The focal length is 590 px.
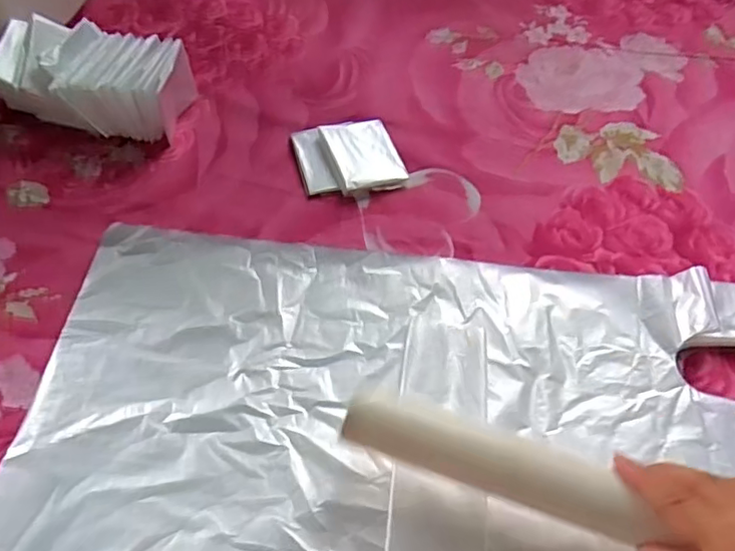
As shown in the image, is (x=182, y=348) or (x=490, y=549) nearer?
(x=490, y=549)

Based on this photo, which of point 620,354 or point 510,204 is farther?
point 510,204

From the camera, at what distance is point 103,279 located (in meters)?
0.467

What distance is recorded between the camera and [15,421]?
1.358ft

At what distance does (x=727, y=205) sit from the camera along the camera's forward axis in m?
0.545

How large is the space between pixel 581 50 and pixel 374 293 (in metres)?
0.423

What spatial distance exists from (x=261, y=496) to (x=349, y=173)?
0.946 feet

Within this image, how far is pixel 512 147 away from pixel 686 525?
1.243 ft

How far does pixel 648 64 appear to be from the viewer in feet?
2.196

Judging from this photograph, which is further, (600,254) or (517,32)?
(517,32)

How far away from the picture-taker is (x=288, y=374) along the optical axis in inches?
16.88

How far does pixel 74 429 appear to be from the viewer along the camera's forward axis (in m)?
0.399

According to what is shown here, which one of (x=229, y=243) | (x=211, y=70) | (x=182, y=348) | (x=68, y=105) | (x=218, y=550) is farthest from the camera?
(x=211, y=70)

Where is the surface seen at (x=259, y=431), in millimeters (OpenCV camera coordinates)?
(-74, 107, 403)

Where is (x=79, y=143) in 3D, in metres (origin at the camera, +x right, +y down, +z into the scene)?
(-0.274, -0.126, 0.561)

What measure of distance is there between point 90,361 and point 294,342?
0.148 m

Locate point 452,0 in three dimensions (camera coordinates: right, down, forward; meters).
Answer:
(0.106, -0.342, 0.732)

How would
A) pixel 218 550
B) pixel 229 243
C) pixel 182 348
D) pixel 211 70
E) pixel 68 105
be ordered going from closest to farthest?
pixel 218 550, pixel 182 348, pixel 229 243, pixel 68 105, pixel 211 70

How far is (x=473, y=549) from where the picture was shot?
36.5 cm

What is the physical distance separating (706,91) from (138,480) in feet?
2.199

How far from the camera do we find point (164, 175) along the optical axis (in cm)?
54.8

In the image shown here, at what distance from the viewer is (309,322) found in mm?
456
